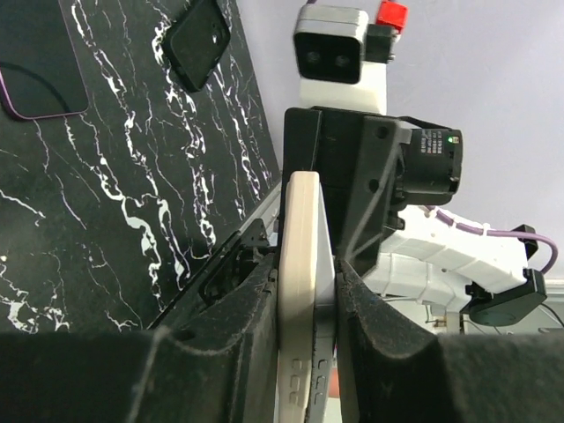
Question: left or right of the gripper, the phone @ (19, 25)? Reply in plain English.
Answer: Hmm, left.

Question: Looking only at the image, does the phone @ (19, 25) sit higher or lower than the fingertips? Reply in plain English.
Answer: In the image, the phone @ (19, 25) appears higher than the fingertips.

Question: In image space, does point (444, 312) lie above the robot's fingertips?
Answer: No.

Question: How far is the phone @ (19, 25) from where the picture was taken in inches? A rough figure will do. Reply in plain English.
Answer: Estimated at 11 inches.

